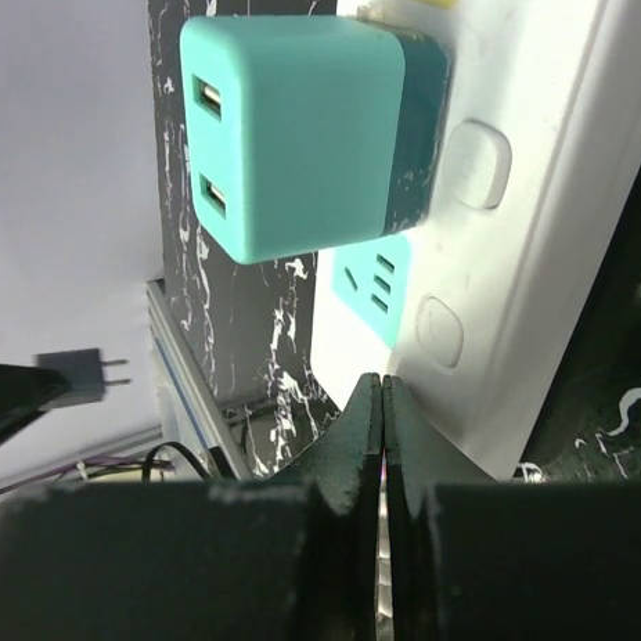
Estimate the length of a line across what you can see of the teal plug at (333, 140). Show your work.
Real size ≈ 4.7 cm
Opposite edges: (188, 140), (435, 140)
Size in the image = 435 - 188 = 247 px
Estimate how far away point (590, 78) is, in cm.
8.3
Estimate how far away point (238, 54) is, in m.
0.081
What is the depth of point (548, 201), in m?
0.095
